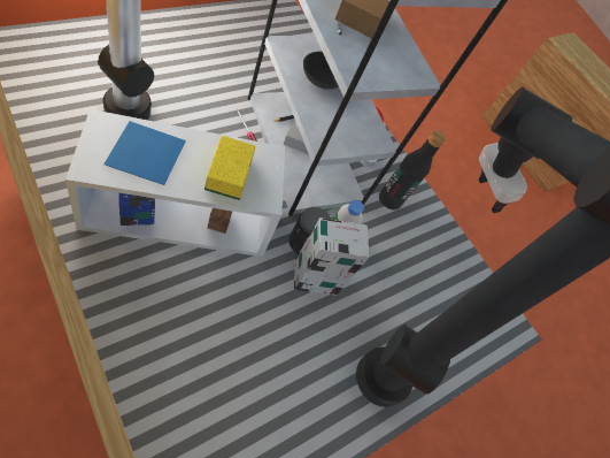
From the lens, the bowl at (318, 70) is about 1.019 metres away.
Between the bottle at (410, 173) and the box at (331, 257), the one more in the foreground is the box.
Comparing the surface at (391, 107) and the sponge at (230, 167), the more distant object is the surface at (391, 107).
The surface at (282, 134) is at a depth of 1.144 metres.
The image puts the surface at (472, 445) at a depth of 1.624 metres.
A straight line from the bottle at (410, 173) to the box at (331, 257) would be 0.304 metres long.
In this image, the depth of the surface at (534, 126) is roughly 0.675 metres.
